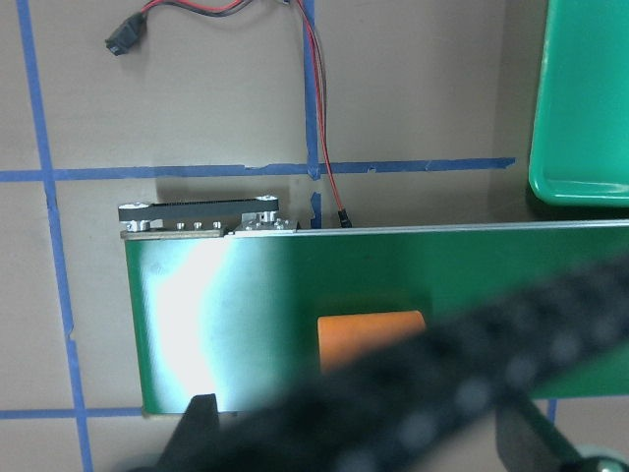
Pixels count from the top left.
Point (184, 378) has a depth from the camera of 374 mm.
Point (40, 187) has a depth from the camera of 411 mm.
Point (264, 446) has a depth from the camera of 136 mm.
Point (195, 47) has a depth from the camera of 390 mm.
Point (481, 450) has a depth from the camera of 475 mm.
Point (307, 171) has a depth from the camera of 414 mm.
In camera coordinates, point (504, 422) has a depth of 137 mm.
